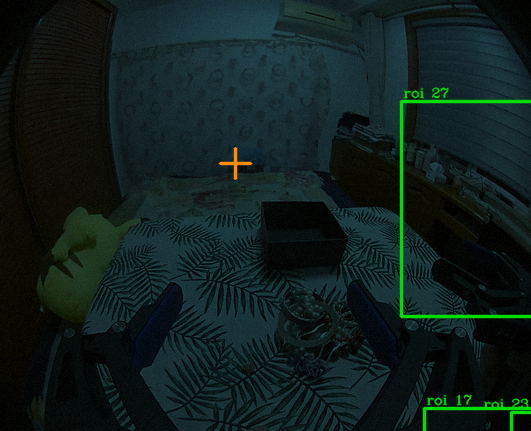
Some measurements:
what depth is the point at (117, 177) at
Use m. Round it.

1.9 meters

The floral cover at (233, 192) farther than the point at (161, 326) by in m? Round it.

1.2 meters

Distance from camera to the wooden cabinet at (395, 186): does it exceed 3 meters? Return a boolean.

false

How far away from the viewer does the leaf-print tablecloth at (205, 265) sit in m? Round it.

0.3 meters

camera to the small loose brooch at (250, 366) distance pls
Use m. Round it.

0.2 meters

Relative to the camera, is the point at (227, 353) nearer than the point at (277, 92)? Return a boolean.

true

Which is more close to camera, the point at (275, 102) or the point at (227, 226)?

the point at (227, 226)

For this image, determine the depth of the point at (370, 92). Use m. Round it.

1.7 meters

